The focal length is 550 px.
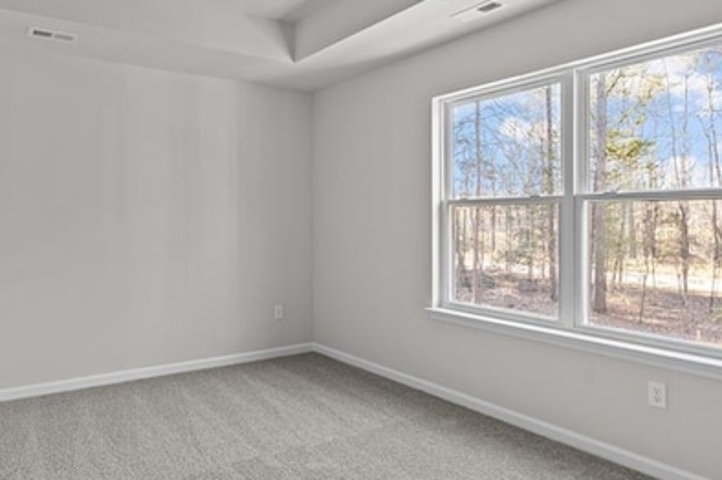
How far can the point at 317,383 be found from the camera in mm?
4121

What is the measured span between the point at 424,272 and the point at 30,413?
9.12 ft

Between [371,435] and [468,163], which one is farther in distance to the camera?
[468,163]

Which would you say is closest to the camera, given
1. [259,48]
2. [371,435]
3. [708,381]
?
[708,381]

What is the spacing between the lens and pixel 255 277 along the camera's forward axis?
473 centimetres

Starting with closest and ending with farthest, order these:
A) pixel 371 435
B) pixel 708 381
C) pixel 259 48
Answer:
pixel 708 381
pixel 371 435
pixel 259 48

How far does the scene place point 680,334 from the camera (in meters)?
2.93

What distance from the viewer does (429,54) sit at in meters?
3.91

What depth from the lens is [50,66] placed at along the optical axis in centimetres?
353

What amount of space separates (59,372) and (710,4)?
14.0 ft

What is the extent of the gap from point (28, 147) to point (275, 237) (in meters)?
2.13

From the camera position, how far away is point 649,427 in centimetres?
291

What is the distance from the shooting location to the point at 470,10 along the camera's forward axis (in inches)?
126

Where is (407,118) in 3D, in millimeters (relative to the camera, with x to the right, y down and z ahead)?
(317, -896, 4122)

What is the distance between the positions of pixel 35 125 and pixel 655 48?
3692 millimetres

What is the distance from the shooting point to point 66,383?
12.1ft

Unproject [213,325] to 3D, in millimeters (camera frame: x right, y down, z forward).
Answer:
(-1236, 706, 4476)

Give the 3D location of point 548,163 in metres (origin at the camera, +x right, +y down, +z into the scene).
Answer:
(1.07, -0.45, 3.46)

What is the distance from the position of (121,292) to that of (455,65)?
2873 millimetres

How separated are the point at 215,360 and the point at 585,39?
3420 mm

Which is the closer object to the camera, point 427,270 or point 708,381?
point 708,381

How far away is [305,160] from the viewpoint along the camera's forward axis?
499 centimetres

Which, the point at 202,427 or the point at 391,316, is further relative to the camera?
the point at 391,316
